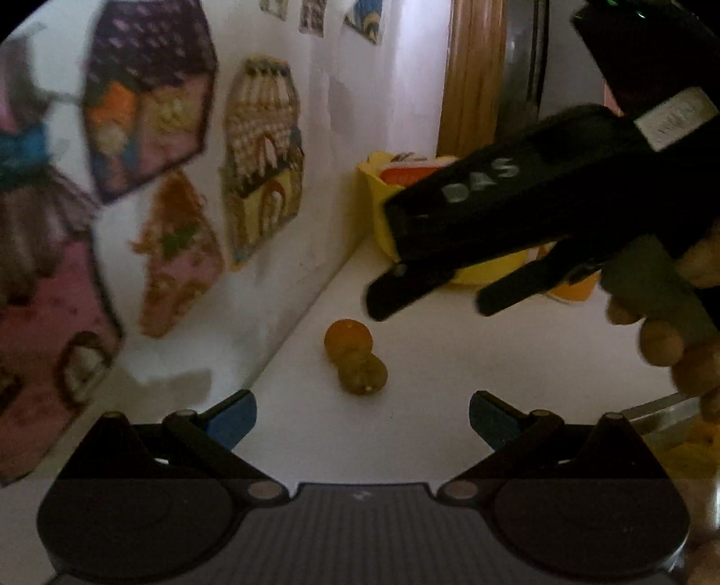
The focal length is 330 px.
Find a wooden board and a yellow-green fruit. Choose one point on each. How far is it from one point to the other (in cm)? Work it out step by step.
Wooden board: at (473, 72), depth ≈ 32.8 cm
Yellow-green fruit: at (363, 373), depth ≈ 19.1 cm
Difference in the image plane ≈ 36.9 cm
Depth difference = 32.8 - 19.1 = 13.7 cm
Total distance = sqrt(difference in the image plane^2 + depth difference^2) = sqrt(36.9^2 + 13.7^2) = 39.4 cm
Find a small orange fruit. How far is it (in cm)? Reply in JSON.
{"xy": [347, 336], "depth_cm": 21.2}
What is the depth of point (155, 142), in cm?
7.7
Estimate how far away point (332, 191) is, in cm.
26.0
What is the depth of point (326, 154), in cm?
22.9
